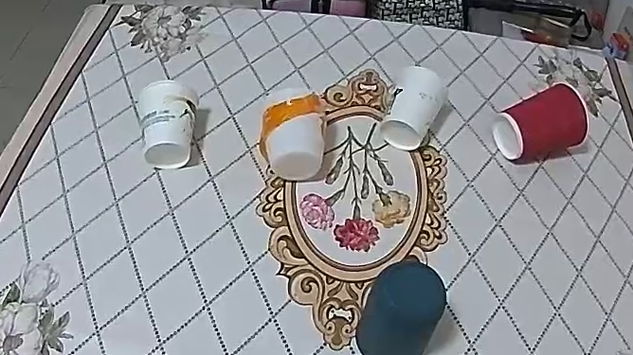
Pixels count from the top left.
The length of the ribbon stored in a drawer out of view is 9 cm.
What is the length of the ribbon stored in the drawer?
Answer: 9 cm.
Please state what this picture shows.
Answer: The picture shows several cups of different colours placed on a table with a decorative floral and lattice pattern.
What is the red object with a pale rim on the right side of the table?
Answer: It is a red cup lying on its side.
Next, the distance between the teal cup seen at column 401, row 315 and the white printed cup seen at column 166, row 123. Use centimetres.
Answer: 35 cm
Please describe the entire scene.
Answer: A table surface decorated with a lattice pattern, flowers and an ornate oval frame holds five cups. Some of the cups are white with markings, one of them bearing an orange band, while the others are red and dark teal. A few partly visible items appear beyond the far edge of the table.
